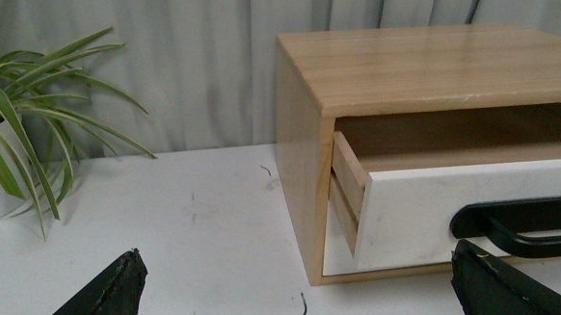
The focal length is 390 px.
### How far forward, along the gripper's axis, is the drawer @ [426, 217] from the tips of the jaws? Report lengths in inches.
4.8 inches

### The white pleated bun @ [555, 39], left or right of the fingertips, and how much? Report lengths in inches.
I can't spot any white pleated bun.

